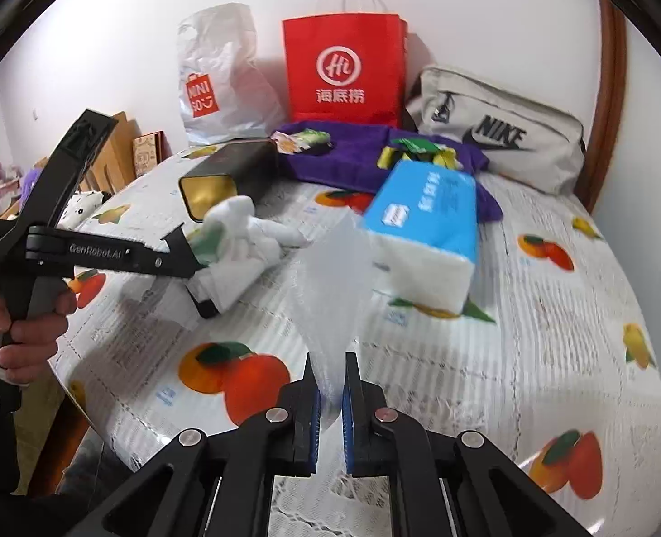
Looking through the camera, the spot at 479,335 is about 7.2 inches away.
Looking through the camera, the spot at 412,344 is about 7.1 inches away.
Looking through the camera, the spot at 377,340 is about 7.3 inches away.
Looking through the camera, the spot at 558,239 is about 10.9 inches away.
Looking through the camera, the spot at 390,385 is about 6.3 inches away.
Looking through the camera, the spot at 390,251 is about 7.5 inches away.
